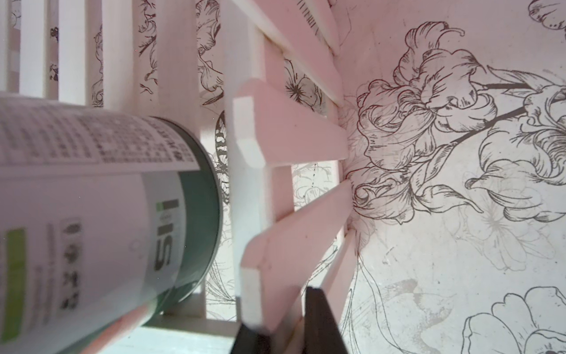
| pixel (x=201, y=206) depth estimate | 4.1 in |
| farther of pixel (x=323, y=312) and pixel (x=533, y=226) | pixel (x=533, y=226) |
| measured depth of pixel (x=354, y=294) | 9.2 in |
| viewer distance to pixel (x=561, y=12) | 7.0 in |
